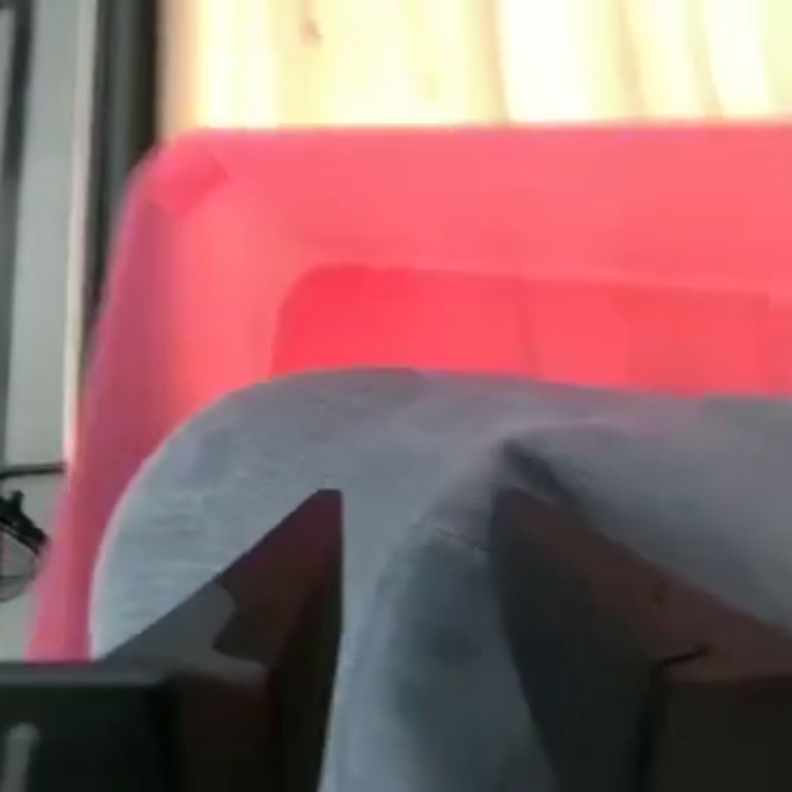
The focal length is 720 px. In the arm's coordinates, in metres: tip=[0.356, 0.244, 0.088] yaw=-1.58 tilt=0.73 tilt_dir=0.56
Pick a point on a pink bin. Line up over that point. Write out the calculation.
Pink bin: pixel (691, 260)
Where the gripper would land: (549, 550)
Offset right in the image ≈ 0.043 m
Offset up in the image ≈ 0.074 m
Image right, in the arm's axes = (cos(yaw), sin(yaw)) = (cos(-1.58), sin(-1.58)) = (-0.009, -1.000)
Image up, in the arm's axes = (-sin(yaw), cos(yaw)) = (1.000, -0.009)
Move = offset right × image right + offset up × image up = 0.043 × (-0.009, -1.000) + 0.074 × (1.000, -0.009) = (0.074, -0.044) m
New position = tip + move = (0.356, 0.244) + (0.074, -0.044) = (0.430, 0.200) m
Distance to move = √(0.074² + (-0.044)²) = 0.086 m
Lined up before the move (within 0.02 m)? 0.086 ≥ 0.02, so no
